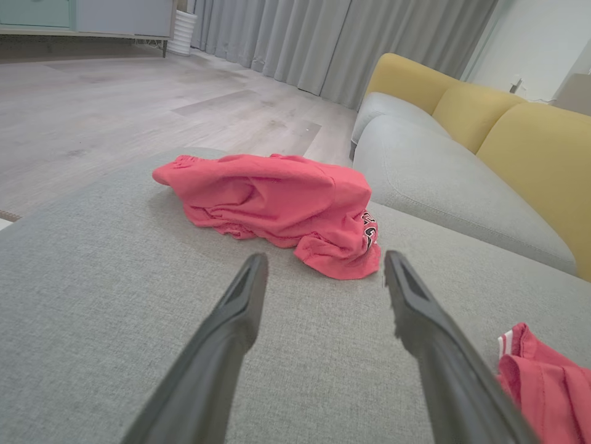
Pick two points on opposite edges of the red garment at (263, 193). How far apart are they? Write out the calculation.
True size ≈ 23.4 cm
Edges: (176, 159), (377, 237)
Size in pixels = √((377 - 176)² + (237 - 159)²) = 216 px
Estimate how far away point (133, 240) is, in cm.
25.4
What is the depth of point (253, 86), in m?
2.81
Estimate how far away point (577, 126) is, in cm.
101.0
